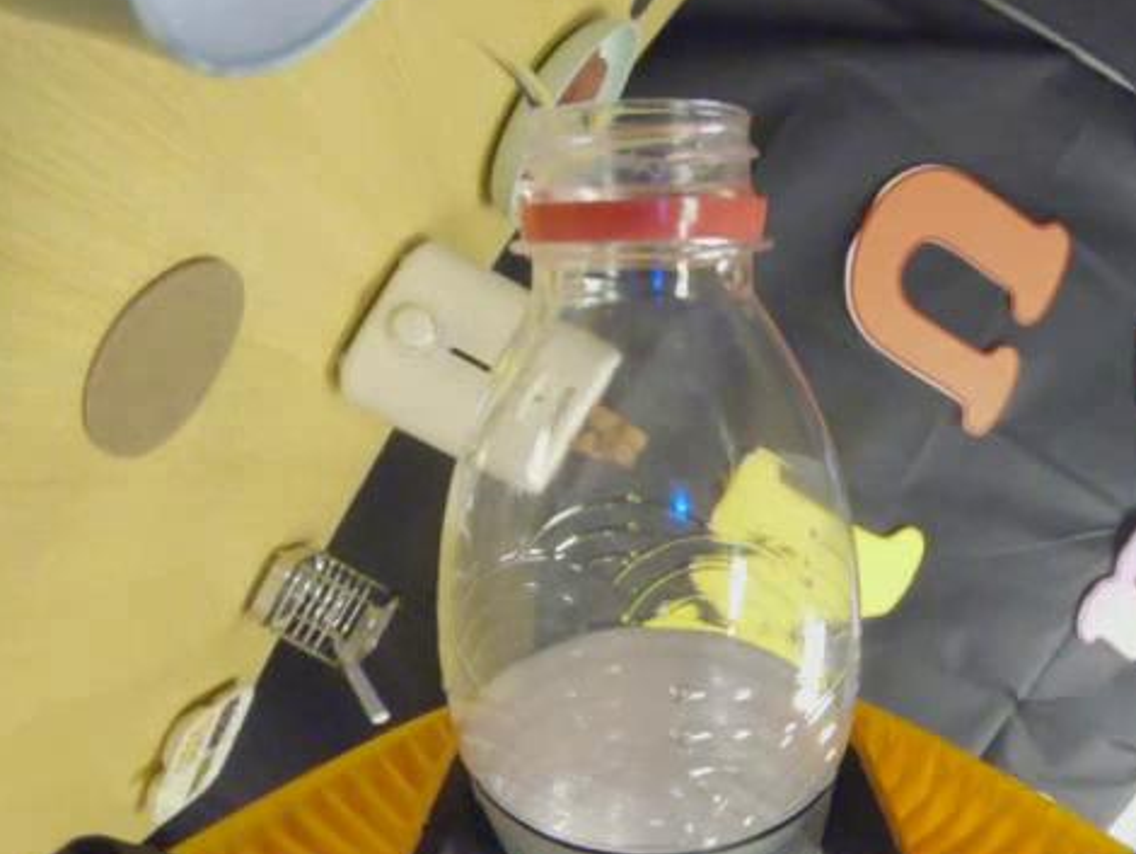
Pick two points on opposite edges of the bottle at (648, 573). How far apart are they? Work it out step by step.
Actual size ≈ 5.6 cm
Endpoints: (443, 573), (852, 573)
Size in pixels = 852 − 443 = 409 px
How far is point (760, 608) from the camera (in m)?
0.10
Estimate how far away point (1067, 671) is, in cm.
99.9
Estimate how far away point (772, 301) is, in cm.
89.4
